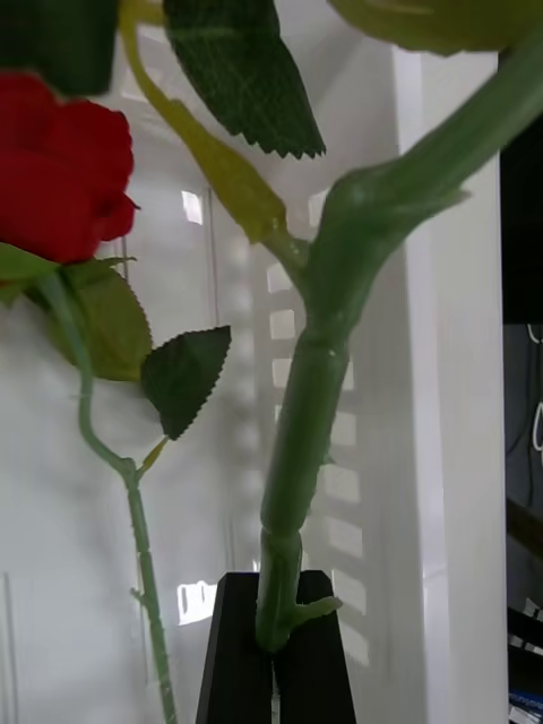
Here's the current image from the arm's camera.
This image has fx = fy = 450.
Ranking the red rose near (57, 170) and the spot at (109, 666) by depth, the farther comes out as the spot at (109, 666).
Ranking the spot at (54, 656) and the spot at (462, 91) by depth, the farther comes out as the spot at (462, 91).
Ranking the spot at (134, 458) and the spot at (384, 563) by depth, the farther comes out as the spot at (134, 458).
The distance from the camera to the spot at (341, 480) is 20.5 centimeters.
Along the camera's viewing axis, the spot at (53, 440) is 19.8 centimeters out.
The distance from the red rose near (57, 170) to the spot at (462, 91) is 34.0 centimeters.
